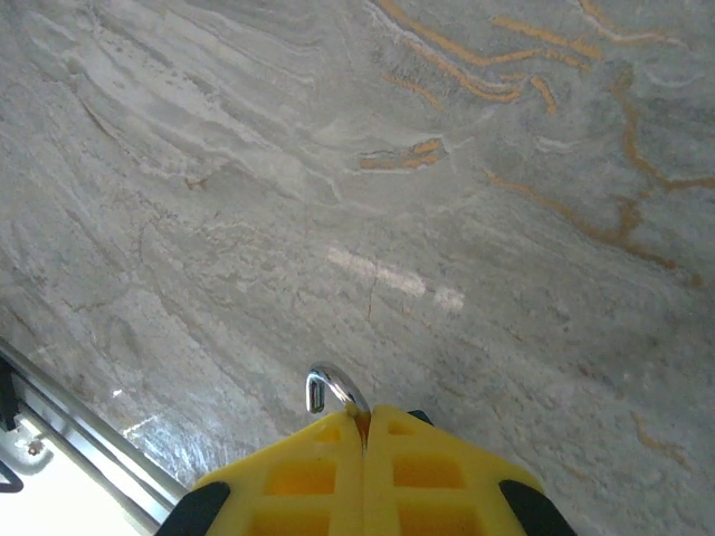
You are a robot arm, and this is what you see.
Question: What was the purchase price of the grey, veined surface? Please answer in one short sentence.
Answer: The purchase price cannot be determined from the photograph.

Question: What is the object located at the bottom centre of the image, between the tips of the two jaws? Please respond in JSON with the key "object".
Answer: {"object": "a curved, shiny silver metal hook-shaped piece"}

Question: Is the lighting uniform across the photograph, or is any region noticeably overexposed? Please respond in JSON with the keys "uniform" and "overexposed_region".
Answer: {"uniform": false, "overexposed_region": "bottom-left corner"}

Question: Need depth of the point @ (364,426) from the camera. Use cm. Just the number.
Answer: 8

